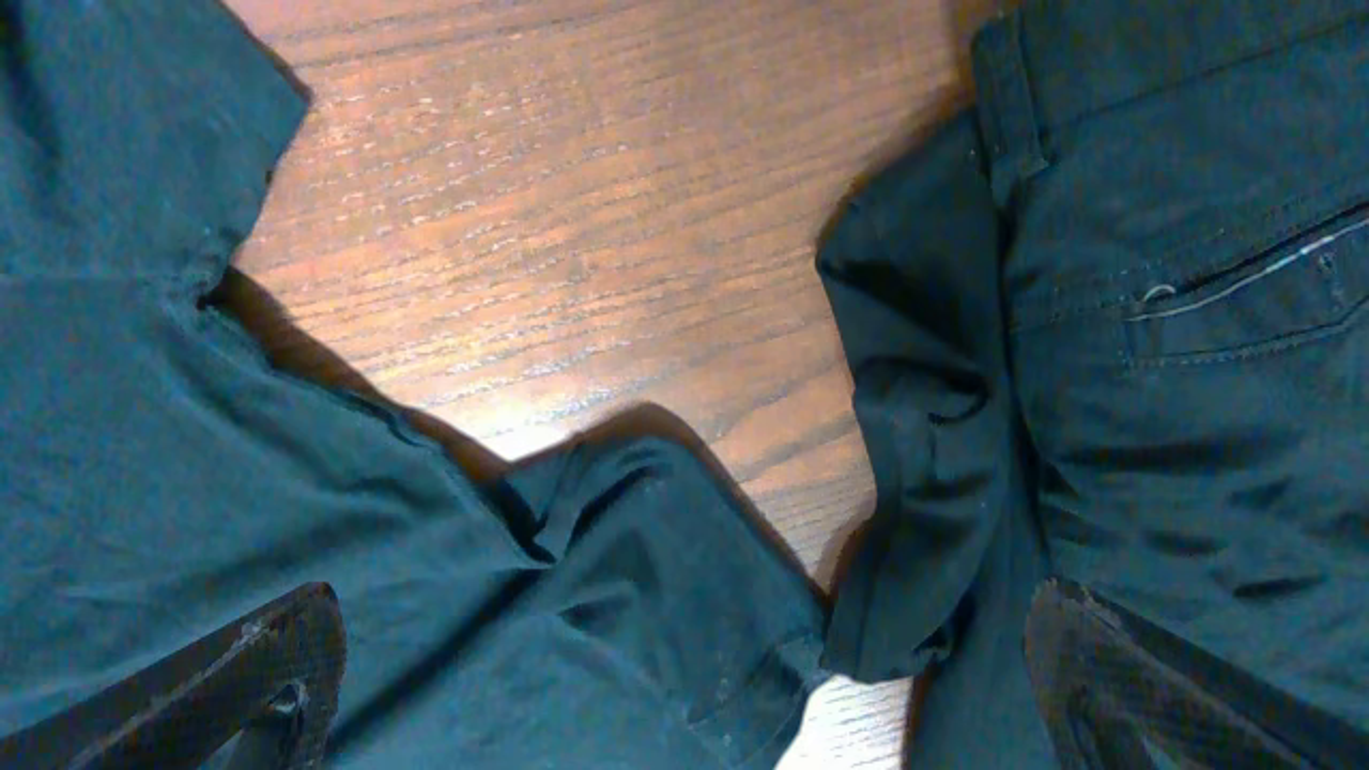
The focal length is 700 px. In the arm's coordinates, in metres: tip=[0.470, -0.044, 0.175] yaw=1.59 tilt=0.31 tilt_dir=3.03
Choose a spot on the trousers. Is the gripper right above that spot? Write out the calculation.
Trousers: pixel (1198, 321)
Going straight down, the gripper lands at: (660, 416)
Gap right in the picture ≈ 0.168 m
Gap up in the picture ≈ 0.041 m
Picture right, in the arm's axes = (cos(yaw), sin(yaw)) = (cos(1.59), sin(1.59)) = (-0.019, 1.000)
Picture up, in the arm's axes = (-sin(yaw), cos(yaw)) = (-1.000, -0.019)
Move = gap right × picture right + gap up × picture up = 0.168 × (-0.019, 1.000) + 0.041 × (-1.000, -0.019) = (-0.044, 0.167) m
Target = tip + move = (0.470, -0.044) + (-0.044, 0.167) = (0.426, 0.123) m
Length of the move = √((-0.044)² + 0.167²) = 0.173 m
Lined up (within 0.02 m)? 0.173 ≥ 0.02, so no
